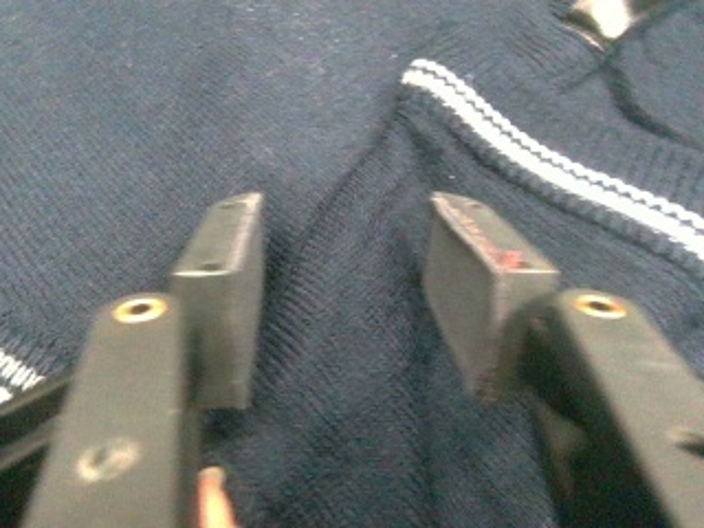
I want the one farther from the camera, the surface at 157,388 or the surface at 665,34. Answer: The surface at 665,34.
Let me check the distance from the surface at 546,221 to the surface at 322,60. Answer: ~0.077 metres.
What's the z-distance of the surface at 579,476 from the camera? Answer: ~0.064 metres.
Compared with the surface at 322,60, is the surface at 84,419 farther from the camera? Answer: No.
